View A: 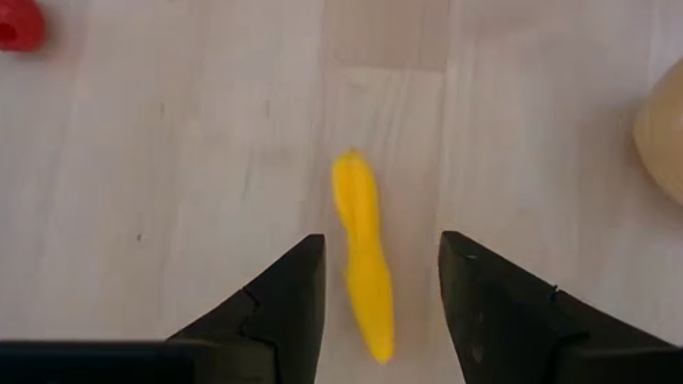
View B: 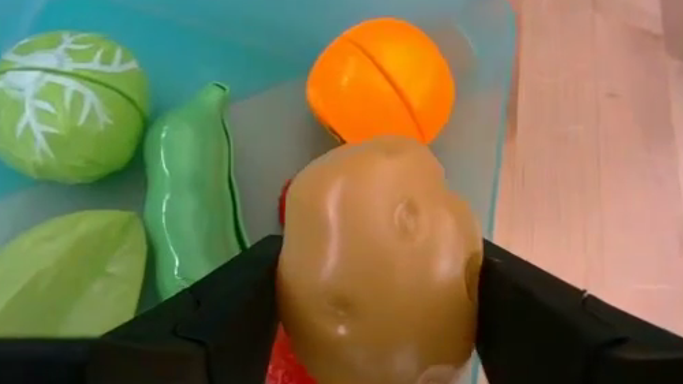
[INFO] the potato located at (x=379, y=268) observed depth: 3.1 inches
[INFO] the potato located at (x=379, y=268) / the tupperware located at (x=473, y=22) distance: 7.7 inches
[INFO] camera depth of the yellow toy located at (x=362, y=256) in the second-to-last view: 5.8 inches
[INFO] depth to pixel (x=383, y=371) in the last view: 3.2 inches
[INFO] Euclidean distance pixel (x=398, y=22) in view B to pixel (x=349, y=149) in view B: 3.4 inches
